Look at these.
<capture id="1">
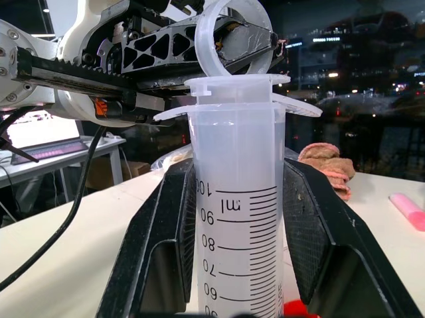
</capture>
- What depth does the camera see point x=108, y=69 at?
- 128 mm
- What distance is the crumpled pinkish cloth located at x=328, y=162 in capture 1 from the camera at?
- 569 mm
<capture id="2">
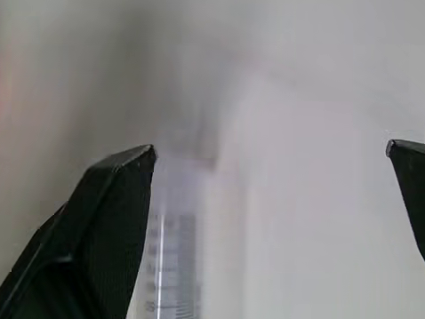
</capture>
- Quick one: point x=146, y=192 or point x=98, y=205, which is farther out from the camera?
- point x=146, y=192
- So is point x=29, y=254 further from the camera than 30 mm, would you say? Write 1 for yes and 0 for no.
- 1
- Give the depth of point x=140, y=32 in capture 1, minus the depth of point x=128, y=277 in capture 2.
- 47 mm
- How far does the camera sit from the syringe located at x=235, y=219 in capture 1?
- 87 mm
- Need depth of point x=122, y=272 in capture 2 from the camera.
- 73 mm
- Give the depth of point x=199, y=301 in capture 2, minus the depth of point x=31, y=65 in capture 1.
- 124 mm
